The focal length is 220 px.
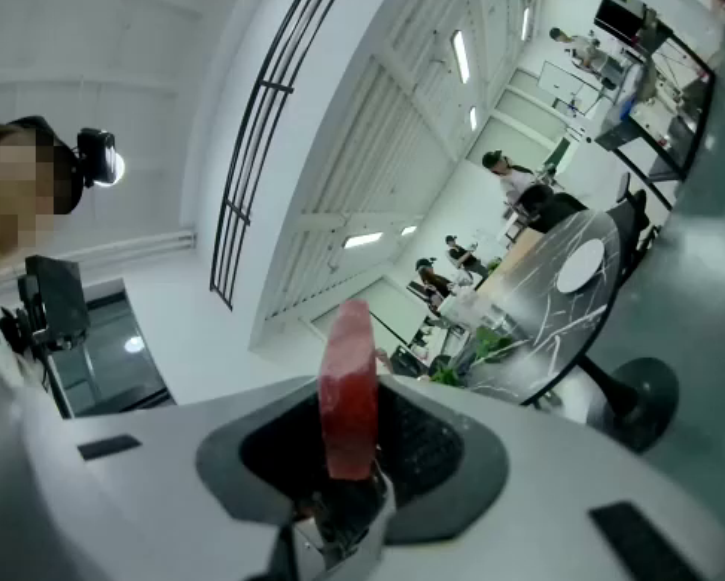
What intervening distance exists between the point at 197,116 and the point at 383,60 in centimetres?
283.7

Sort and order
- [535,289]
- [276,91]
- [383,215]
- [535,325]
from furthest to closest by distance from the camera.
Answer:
[383,215] → [276,91] → [535,289] → [535,325]

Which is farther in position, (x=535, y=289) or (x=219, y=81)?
(x=219, y=81)

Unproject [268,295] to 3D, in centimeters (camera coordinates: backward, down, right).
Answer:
(-260.2, 7.7, -113.3)

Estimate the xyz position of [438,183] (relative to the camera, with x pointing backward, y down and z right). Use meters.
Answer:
(-5.880, -3.021, 2.220)

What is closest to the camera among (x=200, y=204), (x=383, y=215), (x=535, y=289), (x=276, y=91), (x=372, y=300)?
(x=535, y=289)

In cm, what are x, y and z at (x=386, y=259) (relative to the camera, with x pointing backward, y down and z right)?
(-675.8, -92.0, 73.0)

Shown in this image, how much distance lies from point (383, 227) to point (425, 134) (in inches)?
82.05

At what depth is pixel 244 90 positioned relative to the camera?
2068 millimetres

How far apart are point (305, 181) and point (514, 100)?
6.58m

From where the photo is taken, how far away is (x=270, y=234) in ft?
6.91

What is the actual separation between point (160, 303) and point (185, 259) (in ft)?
3.70

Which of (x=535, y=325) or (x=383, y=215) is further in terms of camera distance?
(x=383, y=215)

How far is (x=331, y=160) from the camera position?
224.7 cm

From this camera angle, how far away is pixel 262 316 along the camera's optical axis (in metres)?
2.82

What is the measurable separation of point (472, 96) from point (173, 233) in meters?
6.72

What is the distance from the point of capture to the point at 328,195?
265.5cm

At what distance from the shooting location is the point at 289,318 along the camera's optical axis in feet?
12.43

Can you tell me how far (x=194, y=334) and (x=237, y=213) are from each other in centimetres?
181.6

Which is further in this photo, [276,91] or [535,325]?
[276,91]

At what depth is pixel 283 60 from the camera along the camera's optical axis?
1.57 metres

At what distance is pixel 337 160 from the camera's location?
232.4 cm

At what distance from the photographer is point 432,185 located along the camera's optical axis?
17.996 ft
